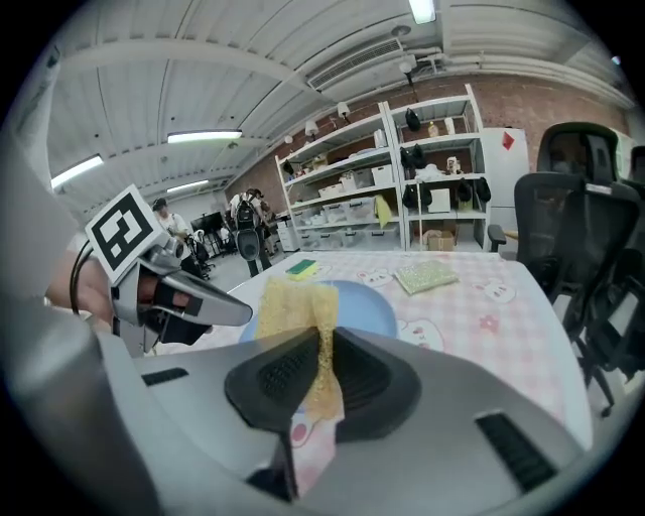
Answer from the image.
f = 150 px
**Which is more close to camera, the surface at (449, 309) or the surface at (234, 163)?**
surface at (449, 309)

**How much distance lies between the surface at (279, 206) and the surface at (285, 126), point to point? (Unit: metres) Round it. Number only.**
1.9

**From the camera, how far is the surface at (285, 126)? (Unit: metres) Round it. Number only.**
2.6

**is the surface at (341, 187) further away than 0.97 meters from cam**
yes

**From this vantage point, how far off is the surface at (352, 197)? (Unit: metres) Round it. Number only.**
2.2

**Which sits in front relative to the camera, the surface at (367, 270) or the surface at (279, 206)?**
surface at (367, 270)

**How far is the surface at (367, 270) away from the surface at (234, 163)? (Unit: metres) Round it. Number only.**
5.2

